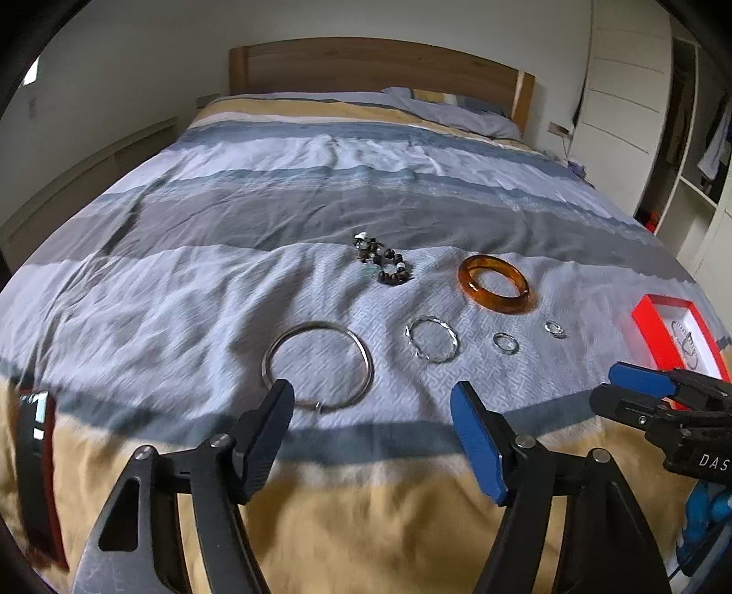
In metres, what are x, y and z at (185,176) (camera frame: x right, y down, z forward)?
(-0.368, -0.266, 0.419)

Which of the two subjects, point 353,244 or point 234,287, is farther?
point 353,244

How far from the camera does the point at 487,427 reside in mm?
81

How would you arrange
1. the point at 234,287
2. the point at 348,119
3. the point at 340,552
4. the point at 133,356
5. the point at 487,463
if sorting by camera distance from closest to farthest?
the point at 487,463 < the point at 340,552 < the point at 133,356 < the point at 234,287 < the point at 348,119

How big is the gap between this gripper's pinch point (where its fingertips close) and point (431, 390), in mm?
58

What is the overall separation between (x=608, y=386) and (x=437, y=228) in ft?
0.826

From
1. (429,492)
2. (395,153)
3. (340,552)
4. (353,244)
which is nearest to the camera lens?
(340,552)

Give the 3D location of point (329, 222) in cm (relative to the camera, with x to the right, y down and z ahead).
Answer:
(-4.7, -9.9, 30.3)

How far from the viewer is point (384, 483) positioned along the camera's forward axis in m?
0.127

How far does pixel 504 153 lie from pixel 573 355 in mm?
936

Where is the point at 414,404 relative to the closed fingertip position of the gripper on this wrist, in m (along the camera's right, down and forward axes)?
(0.026, 0.022, 0.033)

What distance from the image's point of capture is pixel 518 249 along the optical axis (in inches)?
12.20

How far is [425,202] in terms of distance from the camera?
0.367 metres

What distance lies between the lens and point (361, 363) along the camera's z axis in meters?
0.180

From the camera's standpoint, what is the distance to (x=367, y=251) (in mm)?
262

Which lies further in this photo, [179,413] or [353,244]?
[353,244]

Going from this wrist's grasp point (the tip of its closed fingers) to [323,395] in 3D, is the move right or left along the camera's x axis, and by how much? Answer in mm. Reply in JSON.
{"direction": "left", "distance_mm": 29}

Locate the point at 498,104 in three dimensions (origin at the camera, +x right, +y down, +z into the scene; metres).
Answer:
(0.782, -1.275, 1.262)

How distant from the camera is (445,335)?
20.4cm

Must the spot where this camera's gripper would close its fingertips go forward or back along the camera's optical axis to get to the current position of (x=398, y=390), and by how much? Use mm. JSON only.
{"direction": "forward", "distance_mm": 39}

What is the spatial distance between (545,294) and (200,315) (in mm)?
320

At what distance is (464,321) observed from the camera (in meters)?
0.215

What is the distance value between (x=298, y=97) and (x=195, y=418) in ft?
4.622

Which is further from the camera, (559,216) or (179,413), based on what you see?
(559,216)

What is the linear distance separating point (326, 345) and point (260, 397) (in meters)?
0.058

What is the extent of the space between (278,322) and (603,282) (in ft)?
1.315

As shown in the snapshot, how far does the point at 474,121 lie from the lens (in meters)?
1.135
